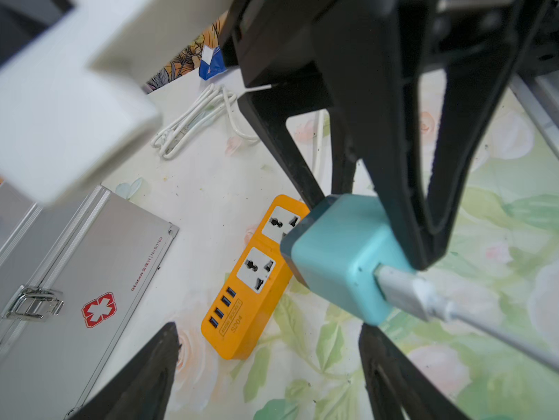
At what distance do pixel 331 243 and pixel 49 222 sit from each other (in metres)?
0.285

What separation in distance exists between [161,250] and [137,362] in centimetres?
29.7

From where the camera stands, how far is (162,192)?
0.417 meters

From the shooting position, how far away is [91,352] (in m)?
0.289

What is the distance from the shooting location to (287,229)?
0.808 feet

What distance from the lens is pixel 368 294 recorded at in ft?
0.277

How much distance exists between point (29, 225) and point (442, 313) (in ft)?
1.058

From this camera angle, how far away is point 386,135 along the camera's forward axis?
6.3cm

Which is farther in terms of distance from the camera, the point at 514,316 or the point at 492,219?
the point at 492,219

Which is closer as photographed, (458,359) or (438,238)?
(438,238)

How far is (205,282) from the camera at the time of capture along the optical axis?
0.299m

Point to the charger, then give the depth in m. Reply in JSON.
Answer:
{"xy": [335, 254], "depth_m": 0.089}

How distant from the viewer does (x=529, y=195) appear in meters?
0.203

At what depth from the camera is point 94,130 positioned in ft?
0.147

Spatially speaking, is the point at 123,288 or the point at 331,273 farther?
the point at 123,288

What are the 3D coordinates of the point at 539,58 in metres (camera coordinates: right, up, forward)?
(0.260, 0.141, 0.240)

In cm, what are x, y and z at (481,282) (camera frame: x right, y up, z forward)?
(15.9, -5.3, 19.2)

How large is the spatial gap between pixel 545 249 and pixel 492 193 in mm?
51
